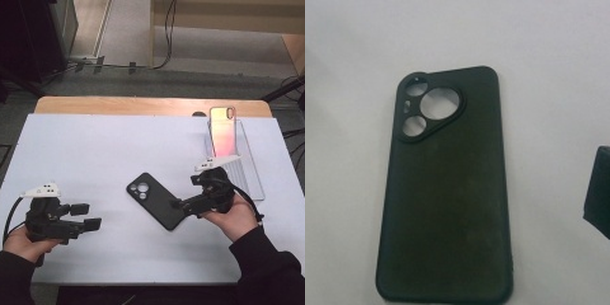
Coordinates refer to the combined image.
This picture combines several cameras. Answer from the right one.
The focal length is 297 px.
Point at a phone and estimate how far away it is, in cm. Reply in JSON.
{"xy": [447, 184], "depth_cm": 18.8}
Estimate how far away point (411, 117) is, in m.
0.22
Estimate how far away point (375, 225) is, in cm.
19.7
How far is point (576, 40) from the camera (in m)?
0.22
